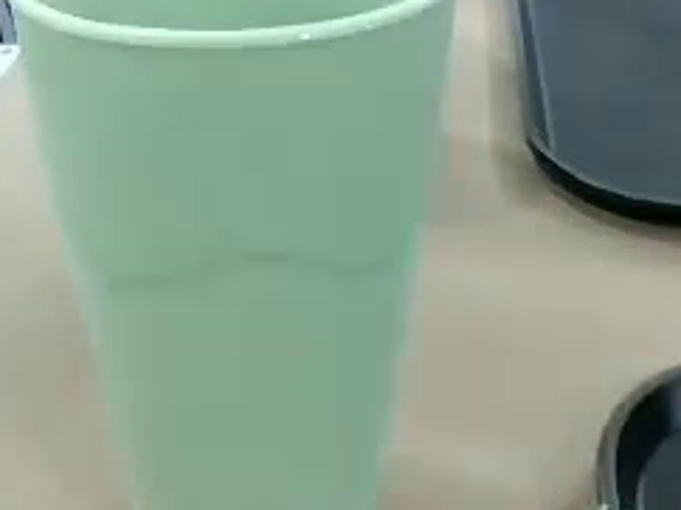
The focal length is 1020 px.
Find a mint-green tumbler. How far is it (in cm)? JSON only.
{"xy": [234, 60], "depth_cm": 16.0}
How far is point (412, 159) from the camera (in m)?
0.19
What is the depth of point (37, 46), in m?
0.17
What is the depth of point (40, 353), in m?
0.35
